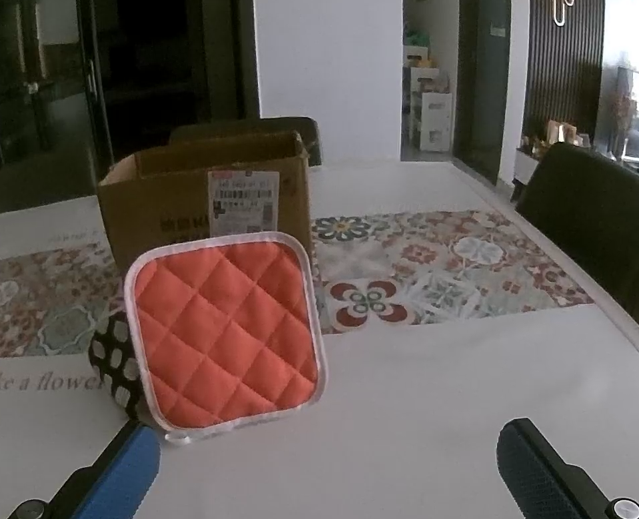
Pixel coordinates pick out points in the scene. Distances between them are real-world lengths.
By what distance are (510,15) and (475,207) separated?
2.772m

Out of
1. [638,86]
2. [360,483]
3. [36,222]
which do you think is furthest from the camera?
[638,86]

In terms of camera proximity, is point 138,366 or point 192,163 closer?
point 138,366

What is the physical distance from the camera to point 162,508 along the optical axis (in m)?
0.240

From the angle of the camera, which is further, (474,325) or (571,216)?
(571,216)

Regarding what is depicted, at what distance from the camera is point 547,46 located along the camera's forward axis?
2.206 meters

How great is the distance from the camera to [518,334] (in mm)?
394

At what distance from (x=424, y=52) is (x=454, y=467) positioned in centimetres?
430.8

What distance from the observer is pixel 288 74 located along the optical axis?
1558 mm

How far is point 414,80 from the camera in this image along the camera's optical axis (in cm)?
364.5

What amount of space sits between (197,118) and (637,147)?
117.64 inches

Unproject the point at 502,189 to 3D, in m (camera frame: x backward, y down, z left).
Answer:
(-2.858, -0.552, -1.370)

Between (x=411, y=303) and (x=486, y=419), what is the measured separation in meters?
0.173

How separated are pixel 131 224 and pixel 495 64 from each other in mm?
3349

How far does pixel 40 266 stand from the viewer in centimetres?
57.5

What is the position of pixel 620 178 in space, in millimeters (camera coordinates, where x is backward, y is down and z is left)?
(-531, -147, -485)

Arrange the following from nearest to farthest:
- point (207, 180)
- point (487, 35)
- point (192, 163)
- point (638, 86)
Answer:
point (207, 180) → point (192, 163) → point (638, 86) → point (487, 35)

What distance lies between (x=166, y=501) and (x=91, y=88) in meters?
1.871

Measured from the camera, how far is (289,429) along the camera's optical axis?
0.305m

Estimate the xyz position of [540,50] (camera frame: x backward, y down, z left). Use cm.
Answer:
(-222.5, -145.6, -146.2)

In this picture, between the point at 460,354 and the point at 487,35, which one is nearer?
the point at 460,354

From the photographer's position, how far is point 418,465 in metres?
0.269

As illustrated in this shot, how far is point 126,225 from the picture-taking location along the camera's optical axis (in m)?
0.423
